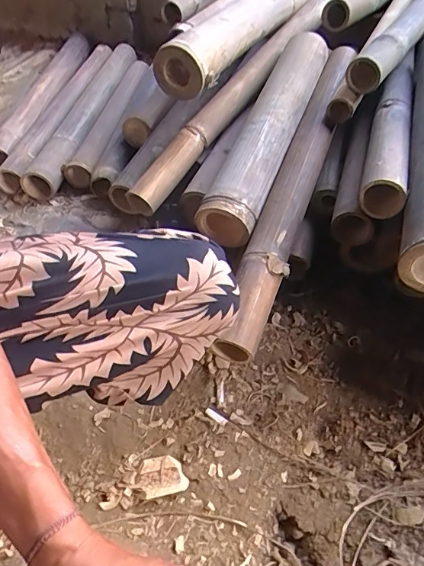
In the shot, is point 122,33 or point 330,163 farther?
point 122,33

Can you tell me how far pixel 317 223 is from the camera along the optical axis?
27.26 inches

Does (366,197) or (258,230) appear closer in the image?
(366,197)

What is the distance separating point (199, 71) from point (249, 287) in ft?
1.126

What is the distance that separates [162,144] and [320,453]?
56.5cm

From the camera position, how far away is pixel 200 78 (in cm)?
66.1

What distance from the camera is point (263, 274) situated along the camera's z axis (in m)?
0.557

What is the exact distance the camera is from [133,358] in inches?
15.49

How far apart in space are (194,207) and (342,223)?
23.3cm

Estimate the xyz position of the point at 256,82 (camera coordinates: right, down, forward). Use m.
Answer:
(0.084, -0.380, 0.829)

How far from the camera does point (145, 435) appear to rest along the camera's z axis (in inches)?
22.12

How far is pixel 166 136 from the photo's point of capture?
799 millimetres

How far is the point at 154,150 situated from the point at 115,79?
1.293 ft

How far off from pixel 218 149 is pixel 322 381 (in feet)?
1.369

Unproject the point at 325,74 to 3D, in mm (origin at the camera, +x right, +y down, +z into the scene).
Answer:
(210, -387, 814)

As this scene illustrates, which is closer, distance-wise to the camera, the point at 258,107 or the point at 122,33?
the point at 258,107

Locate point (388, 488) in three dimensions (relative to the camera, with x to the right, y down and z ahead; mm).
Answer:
(208, 243, 518)

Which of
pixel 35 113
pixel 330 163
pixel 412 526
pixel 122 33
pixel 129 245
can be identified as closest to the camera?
pixel 129 245

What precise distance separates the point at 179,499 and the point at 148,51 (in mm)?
1119

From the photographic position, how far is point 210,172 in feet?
2.366

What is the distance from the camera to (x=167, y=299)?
0.392 meters

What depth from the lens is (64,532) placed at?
0.272m

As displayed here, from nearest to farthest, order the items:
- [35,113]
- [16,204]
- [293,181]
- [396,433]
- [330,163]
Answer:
1. [396,433]
2. [293,181]
3. [330,163]
4. [16,204]
5. [35,113]
